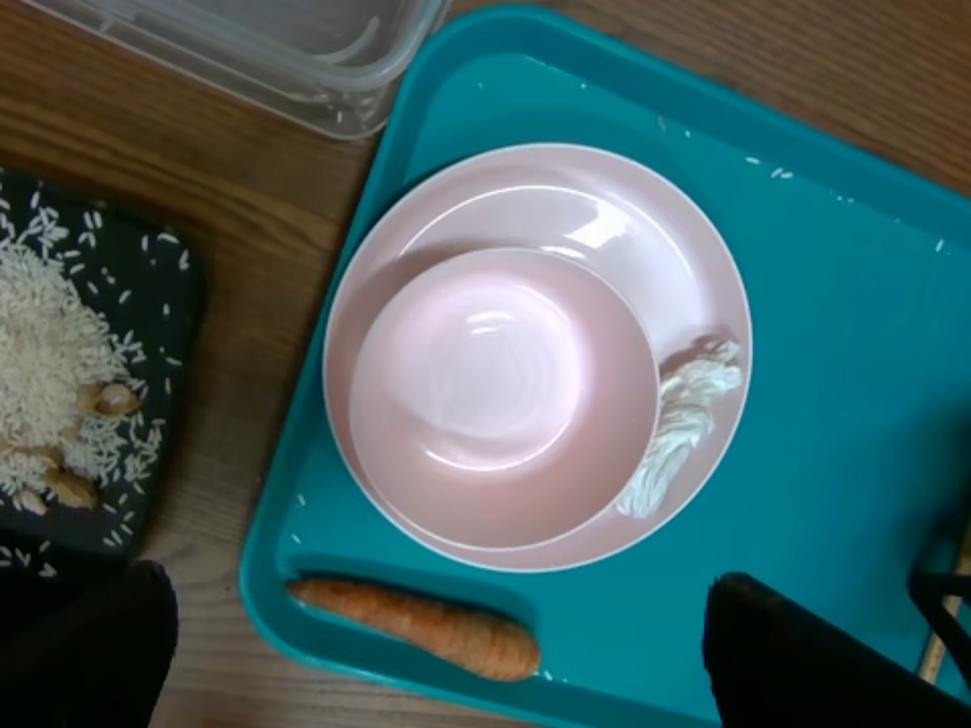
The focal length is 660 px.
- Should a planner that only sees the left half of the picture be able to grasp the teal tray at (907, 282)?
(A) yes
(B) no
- (B) no
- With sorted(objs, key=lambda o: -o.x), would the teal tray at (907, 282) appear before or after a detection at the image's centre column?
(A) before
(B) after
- (A) before
